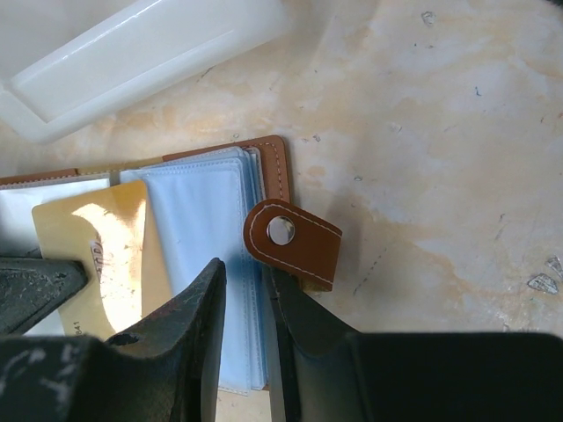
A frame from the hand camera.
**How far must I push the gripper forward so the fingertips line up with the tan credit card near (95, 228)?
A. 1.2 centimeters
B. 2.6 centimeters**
B

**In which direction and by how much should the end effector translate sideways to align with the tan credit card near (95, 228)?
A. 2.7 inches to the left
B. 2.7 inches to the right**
A

